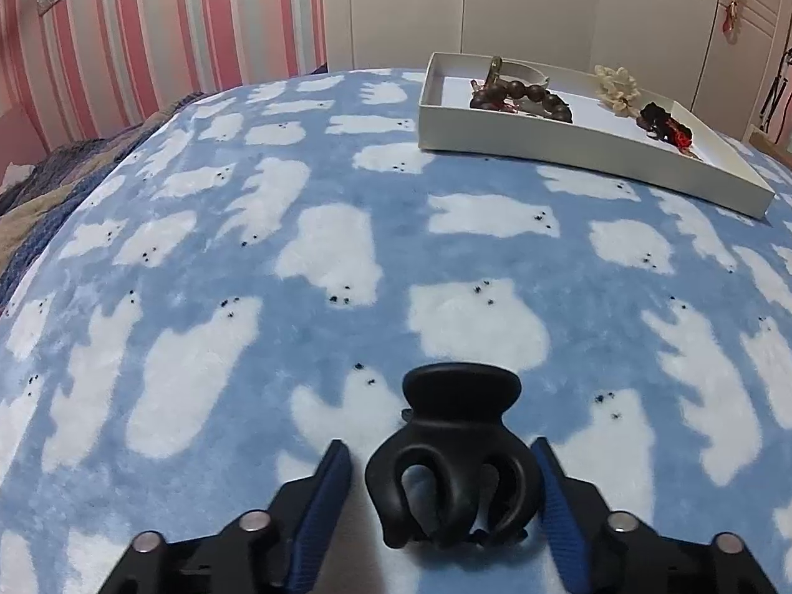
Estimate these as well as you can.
> With respect to the black hair clip at (x=453, y=463), where is the white tray at (x=594, y=142) in depth from the camera: closer or farther?
A. closer
B. farther
B
> Based on the image, is the black hair clip at (x=453, y=463) more than 2 centimeters across?
A. No
B. Yes
B
> Tell me if the white tray at (x=594, y=142) is up or down from the black hair clip at (x=453, y=463) in this photo.
A. down
B. up
B
> To get the white tray at (x=594, y=142) over to the black hair clip at (x=453, y=463), would it have to go right or left in the image?
A. right
B. left
B
